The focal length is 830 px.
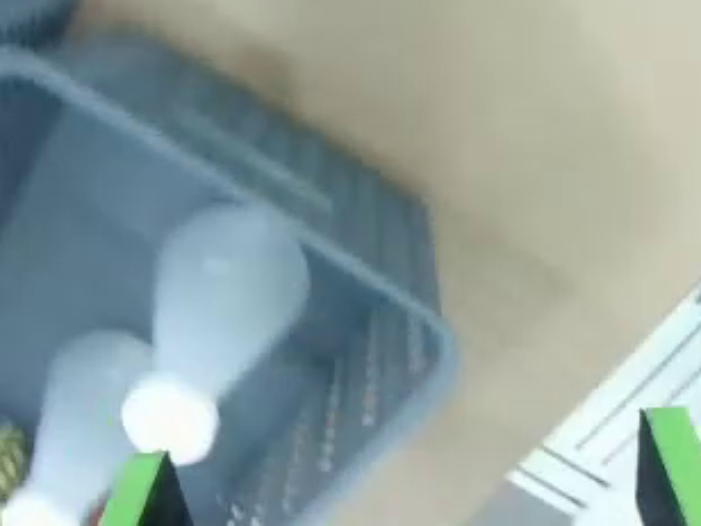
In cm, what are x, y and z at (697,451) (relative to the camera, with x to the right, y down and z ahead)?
(5.3, 2.9, 11.8)

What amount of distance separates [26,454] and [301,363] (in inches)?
7.93

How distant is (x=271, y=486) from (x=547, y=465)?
1.034 ft

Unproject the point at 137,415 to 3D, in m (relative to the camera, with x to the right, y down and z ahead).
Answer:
(-0.089, 0.065, 0.337)

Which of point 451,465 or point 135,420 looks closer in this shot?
point 135,420

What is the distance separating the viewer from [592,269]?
1.447 ft

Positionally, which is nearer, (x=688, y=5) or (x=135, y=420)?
(x=135, y=420)

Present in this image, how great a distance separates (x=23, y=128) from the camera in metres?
0.376

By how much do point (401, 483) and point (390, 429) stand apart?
196 mm

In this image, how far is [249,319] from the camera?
39.9 cm

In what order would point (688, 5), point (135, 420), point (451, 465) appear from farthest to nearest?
point (451, 465), point (688, 5), point (135, 420)

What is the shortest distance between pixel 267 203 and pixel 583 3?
19.1 centimetres

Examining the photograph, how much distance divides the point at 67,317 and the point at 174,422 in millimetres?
182

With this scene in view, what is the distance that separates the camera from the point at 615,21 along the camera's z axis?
37.9 cm

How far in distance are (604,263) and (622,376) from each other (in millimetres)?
224

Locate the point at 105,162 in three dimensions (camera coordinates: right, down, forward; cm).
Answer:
(-13.3, -5.4, 43.5)

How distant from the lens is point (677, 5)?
0.372 meters

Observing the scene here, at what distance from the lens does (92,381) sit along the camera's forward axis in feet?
1.500

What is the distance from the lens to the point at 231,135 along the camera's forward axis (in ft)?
1.156

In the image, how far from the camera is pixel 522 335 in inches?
18.28

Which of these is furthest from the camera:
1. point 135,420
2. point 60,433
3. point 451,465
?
point 451,465

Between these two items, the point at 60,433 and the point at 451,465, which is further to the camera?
the point at 451,465

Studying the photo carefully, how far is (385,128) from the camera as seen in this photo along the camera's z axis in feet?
1.370
